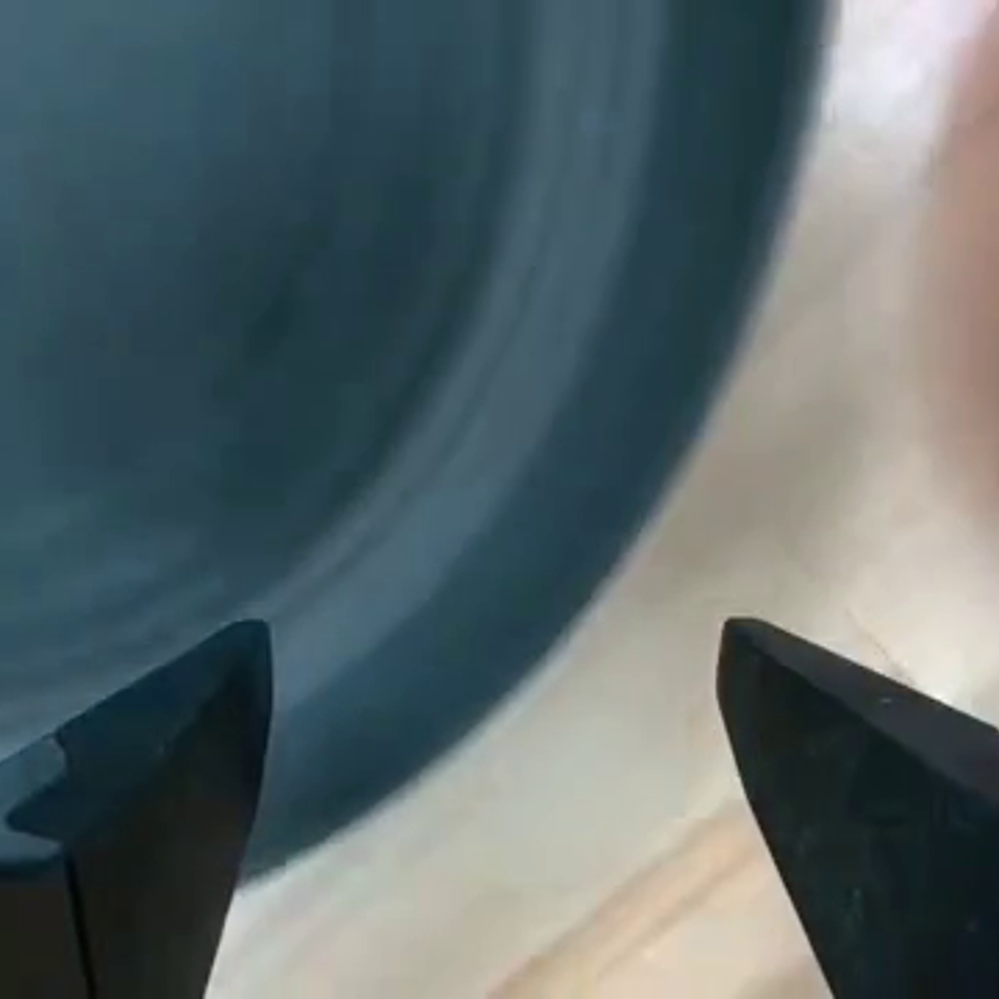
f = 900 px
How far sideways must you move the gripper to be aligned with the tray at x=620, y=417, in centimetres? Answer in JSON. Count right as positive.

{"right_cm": 2}

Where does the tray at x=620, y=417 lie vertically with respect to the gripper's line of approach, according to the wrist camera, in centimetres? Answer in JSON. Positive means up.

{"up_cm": 2}

